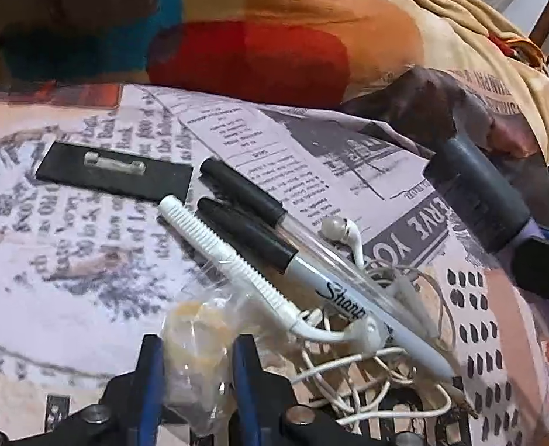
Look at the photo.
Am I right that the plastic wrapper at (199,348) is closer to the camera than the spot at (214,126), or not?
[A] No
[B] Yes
B

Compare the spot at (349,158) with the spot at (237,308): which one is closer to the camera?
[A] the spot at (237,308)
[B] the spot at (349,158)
A

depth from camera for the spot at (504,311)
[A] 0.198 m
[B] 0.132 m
A

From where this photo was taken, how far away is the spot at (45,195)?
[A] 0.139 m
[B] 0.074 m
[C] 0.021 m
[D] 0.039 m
A

